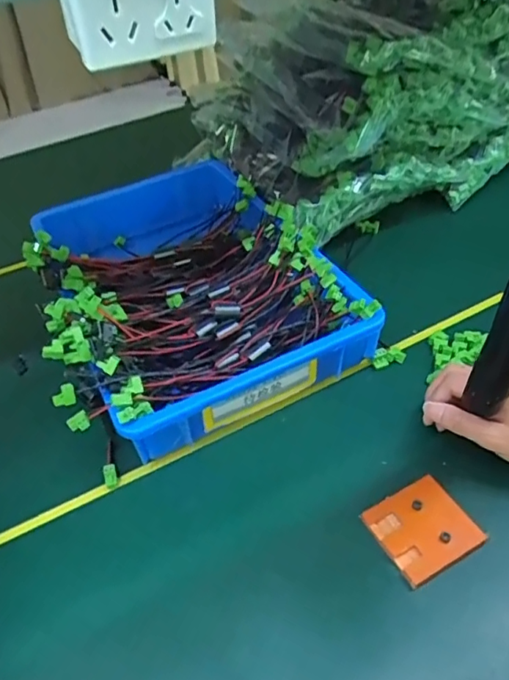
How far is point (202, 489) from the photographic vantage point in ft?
1.698

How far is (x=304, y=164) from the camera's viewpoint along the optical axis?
0.681 meters

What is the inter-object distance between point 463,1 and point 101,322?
55.1 cm

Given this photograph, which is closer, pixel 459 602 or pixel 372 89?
pixel 459 602

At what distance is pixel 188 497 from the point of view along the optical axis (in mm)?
511

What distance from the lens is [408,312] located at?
106.6 centimetres

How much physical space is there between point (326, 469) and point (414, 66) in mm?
457

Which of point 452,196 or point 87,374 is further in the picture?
point 452,196

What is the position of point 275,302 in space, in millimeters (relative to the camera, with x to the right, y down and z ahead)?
(23, -42, 604)

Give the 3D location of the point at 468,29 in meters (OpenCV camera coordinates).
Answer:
(0.258, -0.374, 0.658)

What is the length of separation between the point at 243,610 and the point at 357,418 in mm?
212

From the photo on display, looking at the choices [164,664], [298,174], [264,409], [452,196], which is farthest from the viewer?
[452,196]

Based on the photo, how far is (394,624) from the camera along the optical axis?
432mm

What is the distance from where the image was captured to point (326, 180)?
698mm

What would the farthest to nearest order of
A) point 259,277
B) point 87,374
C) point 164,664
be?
point 259,277 → point 87,374 → point 164,664

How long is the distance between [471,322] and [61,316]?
17.81 inches

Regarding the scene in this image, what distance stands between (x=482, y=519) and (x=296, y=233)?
352 millimetres

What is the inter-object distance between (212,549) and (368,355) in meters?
0.265

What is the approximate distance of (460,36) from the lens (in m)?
0.658

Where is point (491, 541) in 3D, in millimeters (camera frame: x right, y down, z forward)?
(195, 166, 449)

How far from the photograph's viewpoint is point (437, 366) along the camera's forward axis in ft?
1.943

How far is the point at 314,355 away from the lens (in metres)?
0.544

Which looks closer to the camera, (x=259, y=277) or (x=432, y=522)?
(x=432, y=522)
